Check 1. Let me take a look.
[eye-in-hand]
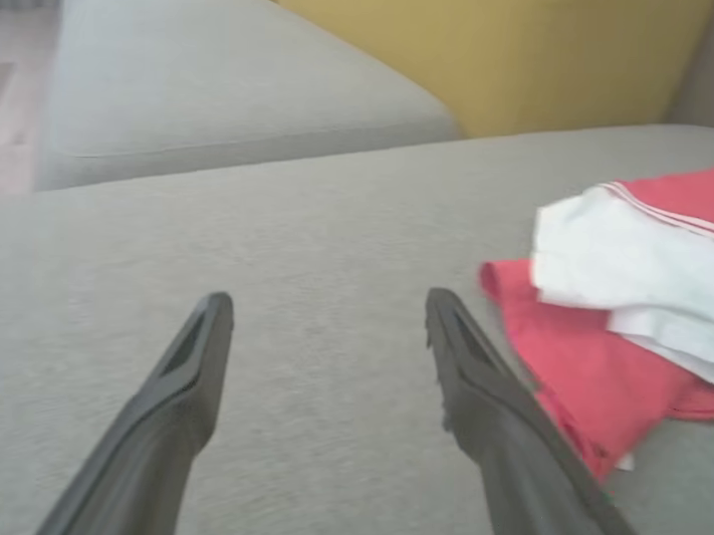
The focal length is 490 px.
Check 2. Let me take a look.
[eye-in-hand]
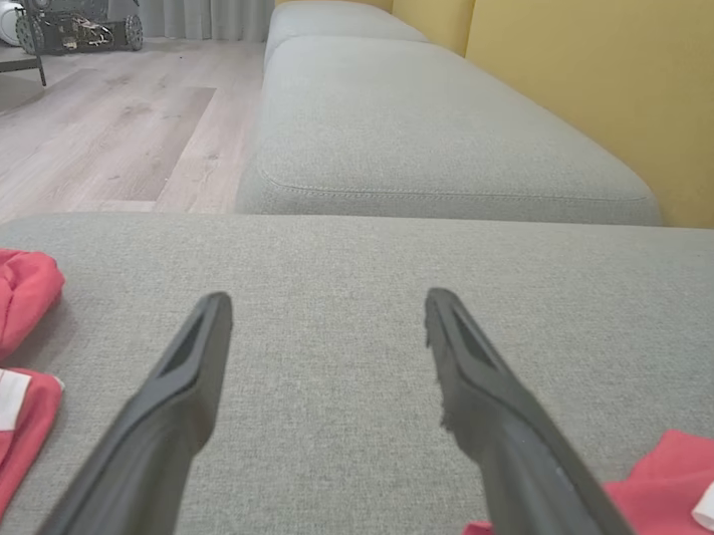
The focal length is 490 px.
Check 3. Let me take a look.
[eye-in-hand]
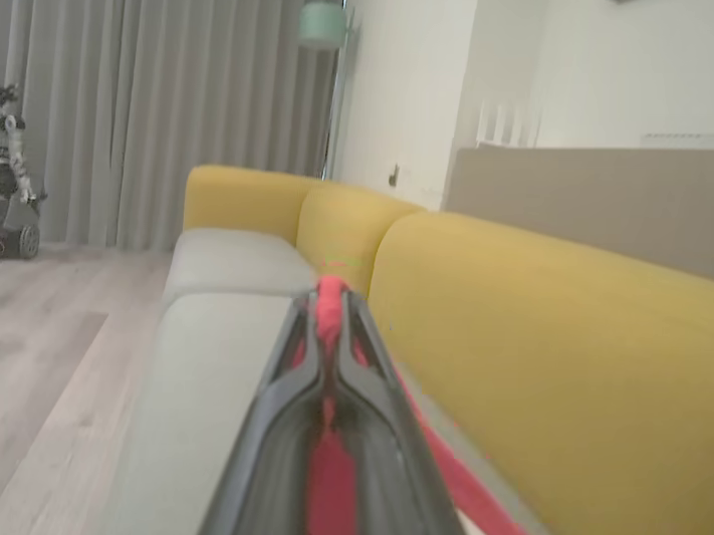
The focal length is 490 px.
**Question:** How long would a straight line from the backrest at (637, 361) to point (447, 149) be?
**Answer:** 129.3 centimeters

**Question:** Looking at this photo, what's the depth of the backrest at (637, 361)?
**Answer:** 61.1 centimeters

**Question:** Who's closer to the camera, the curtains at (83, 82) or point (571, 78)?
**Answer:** point (571, 78)

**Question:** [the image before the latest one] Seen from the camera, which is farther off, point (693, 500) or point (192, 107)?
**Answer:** point (192, 107)

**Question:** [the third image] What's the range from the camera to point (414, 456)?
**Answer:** 6.6 centimeters

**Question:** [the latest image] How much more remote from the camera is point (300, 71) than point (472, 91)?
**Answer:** 171.3 centimeters

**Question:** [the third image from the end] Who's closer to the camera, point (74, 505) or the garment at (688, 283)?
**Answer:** point (74, 505)

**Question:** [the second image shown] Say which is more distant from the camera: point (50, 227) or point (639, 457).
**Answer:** point (50, 227)

